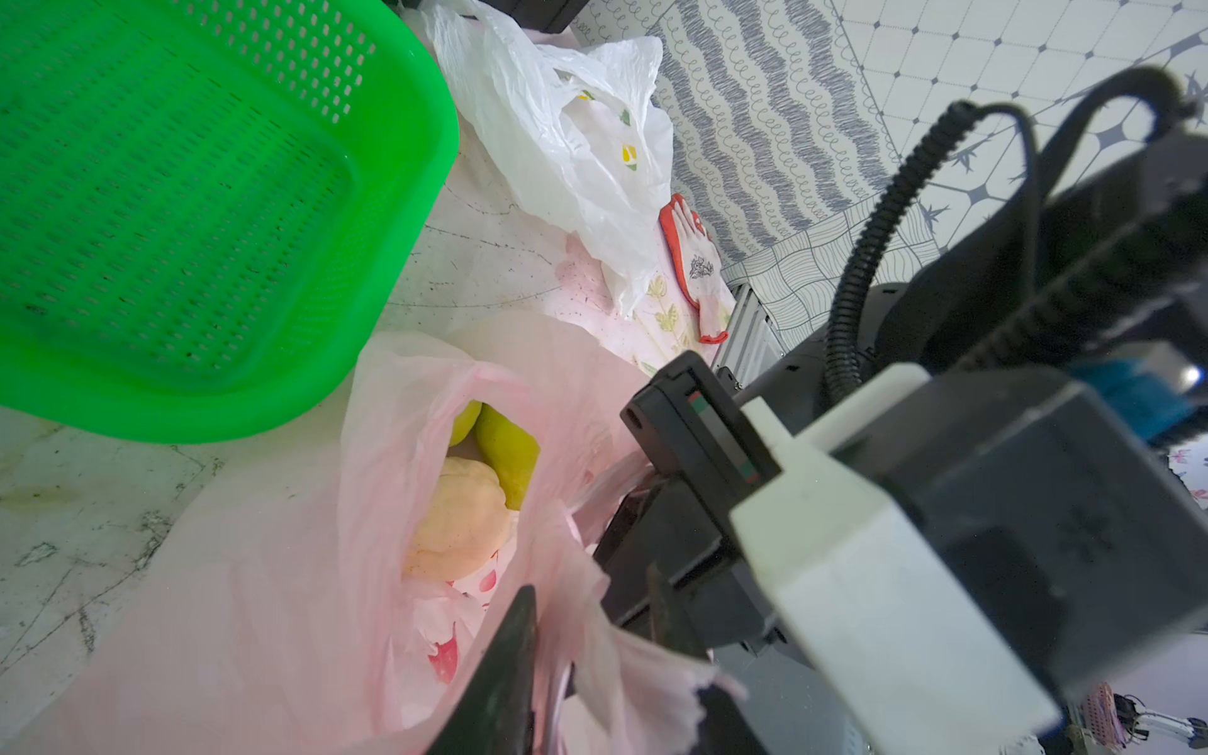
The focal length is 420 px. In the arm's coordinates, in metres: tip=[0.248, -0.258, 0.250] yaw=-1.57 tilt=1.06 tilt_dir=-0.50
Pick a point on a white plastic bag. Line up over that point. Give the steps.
White plastic bag: pixel (572, 129)
Going straight down, the gripper lands at: (595, 606)
Offset right in the picture ≈ 0.092 m (measured parallel to the ground, though from here the point appears left of the landing spot)
Offset up in the picture ≈ 0.344 m
Picture right, in the arm's axes = (cos(yaw), sin(yaw)) = (cos(-1.57), sin(-1.57)) = (0.001, -1.000)
Picture up, in the arm's axes = (-sin(yaw), cos(yaw)) = (1.000, 0.001)
Move = offset right × picture right + offset up × picture up = 0.092 × (0.001, -1.000) + 0.344 × (1.000, 0.001) = (0.344, -0.092) m
Target = tip + move = (0.248, -0.258) + (0.344, -0.092) = (0.592, -0.350) m
Distance to move = √(0.344² + (-0.092)²) = 0.356 m
Already lined up (within 0.02 m)? 0.356 ≥ 0.02, so no
